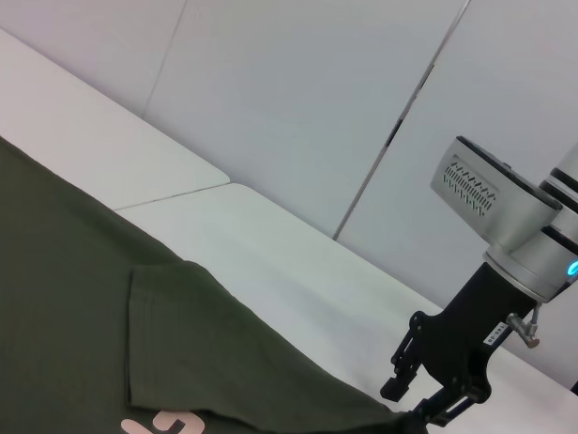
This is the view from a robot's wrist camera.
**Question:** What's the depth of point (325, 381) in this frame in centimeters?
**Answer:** 49.3

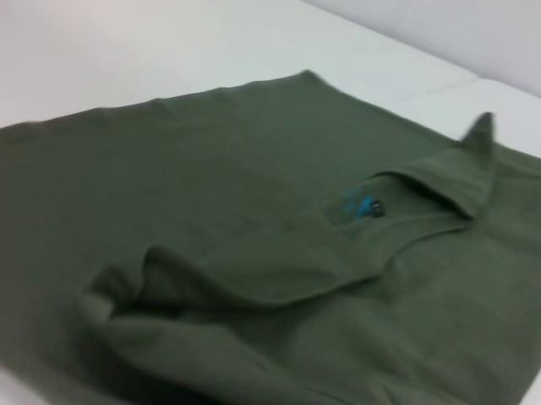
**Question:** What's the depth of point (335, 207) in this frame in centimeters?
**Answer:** 42.5

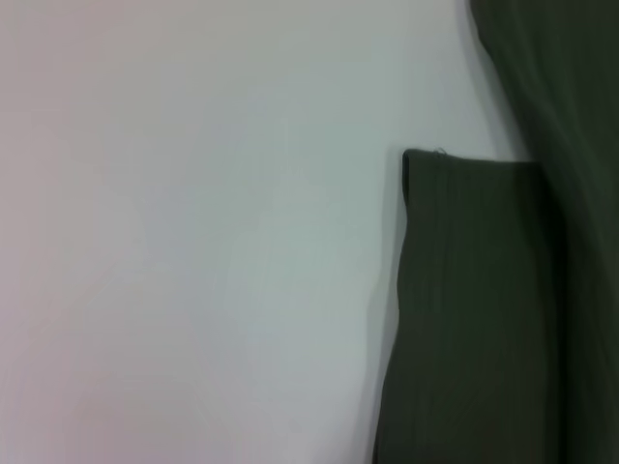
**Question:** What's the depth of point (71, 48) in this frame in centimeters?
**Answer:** 22.8

